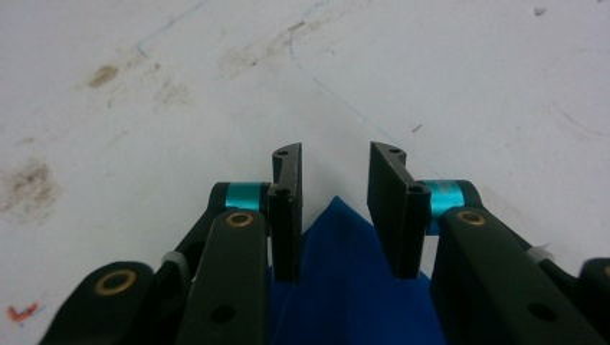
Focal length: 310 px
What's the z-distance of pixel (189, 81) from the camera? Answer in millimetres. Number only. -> 159
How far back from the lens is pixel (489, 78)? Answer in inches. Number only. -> 5.8
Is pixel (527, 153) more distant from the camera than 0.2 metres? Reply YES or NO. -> NO
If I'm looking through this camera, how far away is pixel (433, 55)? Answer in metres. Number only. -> 0.155
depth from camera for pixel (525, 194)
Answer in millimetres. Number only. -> 122
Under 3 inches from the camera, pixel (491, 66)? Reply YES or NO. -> NO
